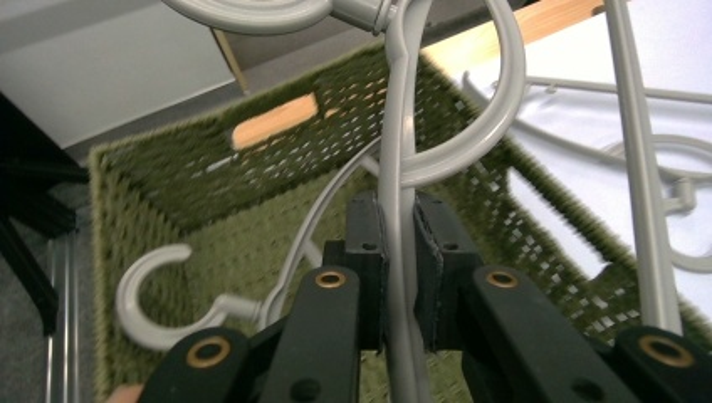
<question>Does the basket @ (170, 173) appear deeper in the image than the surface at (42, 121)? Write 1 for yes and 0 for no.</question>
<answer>0</answer>
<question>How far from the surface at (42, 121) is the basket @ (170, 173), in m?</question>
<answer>1.196m</answer>
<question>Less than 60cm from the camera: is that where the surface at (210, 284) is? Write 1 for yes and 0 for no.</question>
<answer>1</answer>
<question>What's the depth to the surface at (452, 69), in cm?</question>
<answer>46.3cm</answer>
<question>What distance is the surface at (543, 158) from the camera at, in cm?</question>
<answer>35.0cm</answer>
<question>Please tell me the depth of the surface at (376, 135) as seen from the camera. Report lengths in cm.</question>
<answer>36.5cm</answer>
